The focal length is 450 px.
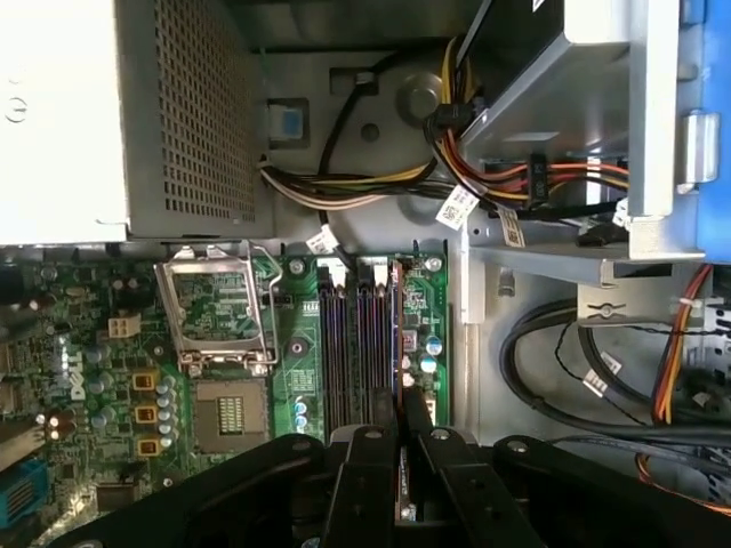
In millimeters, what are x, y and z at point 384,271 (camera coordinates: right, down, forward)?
(9, -4, 224)

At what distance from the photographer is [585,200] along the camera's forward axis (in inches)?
9.45

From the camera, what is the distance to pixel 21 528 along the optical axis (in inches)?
9.47

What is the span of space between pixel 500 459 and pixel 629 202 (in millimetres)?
64

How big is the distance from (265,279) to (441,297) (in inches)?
3.63

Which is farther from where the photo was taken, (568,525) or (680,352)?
(680,352)

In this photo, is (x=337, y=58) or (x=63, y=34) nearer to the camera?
(x=63, y=34)

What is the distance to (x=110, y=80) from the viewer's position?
9.2 centimetres

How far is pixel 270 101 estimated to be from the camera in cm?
24.0

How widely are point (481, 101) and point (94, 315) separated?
0.724 feet

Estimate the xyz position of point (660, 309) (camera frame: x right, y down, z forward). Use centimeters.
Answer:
(13.0, 1.4, 19.8)

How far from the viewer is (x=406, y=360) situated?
9.21 inches

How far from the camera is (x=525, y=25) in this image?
113mm

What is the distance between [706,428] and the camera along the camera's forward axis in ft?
0.702

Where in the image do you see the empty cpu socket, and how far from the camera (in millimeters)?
(223, 314), 241 millimeters

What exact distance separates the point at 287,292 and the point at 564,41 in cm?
17.8

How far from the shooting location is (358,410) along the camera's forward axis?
24.2 centimetres

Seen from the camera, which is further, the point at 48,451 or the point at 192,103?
the point at 48,451
